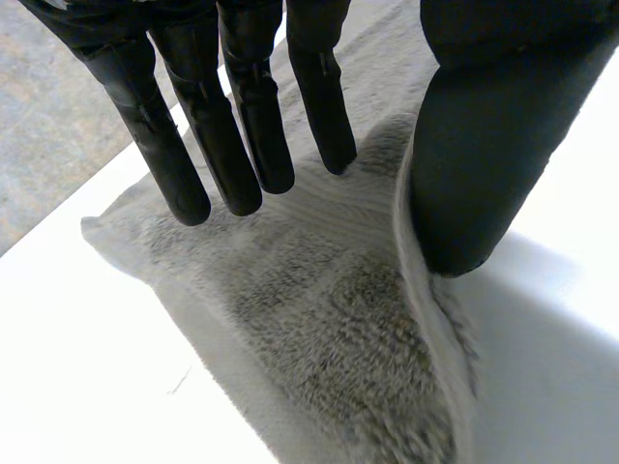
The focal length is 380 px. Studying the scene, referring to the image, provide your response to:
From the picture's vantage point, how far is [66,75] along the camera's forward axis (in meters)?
0.563

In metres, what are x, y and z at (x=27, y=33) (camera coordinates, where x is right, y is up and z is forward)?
(-0.396, 0.283, 0.527)

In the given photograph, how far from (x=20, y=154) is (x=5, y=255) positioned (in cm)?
15.4

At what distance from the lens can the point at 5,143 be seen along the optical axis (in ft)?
1.824

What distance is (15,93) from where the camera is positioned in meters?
0.543

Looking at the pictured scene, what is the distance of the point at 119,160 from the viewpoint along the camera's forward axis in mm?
598

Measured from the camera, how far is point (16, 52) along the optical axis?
1.735ft

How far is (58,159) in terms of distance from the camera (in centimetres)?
59.3

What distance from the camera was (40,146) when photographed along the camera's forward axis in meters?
0.576

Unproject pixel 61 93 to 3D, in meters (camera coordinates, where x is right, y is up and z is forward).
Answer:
(-0.376, 0.215, 0.568)

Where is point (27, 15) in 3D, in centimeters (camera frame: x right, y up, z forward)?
(-39.1, 30.4, 52.2)

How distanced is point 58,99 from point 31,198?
16.1 centimetres

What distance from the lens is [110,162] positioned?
2.024 ft

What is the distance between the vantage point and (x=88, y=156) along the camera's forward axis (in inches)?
24.05
